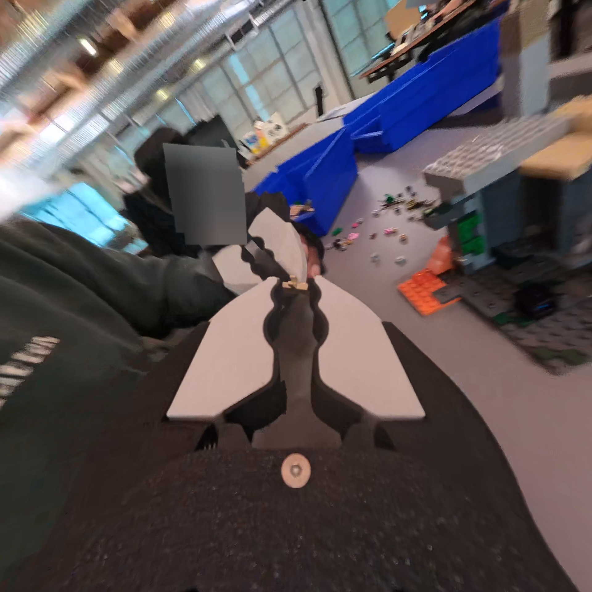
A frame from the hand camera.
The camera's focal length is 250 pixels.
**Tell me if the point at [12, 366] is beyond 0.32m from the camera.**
No

